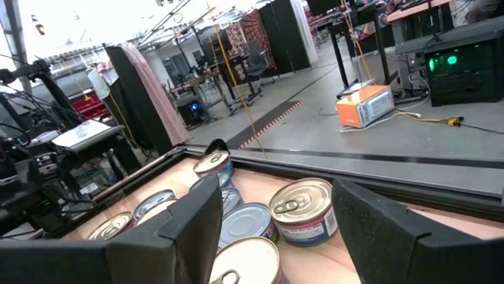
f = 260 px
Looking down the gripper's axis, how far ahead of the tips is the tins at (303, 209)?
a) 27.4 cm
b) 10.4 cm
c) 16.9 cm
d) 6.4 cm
c
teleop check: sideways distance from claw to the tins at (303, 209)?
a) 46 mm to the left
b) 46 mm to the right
b
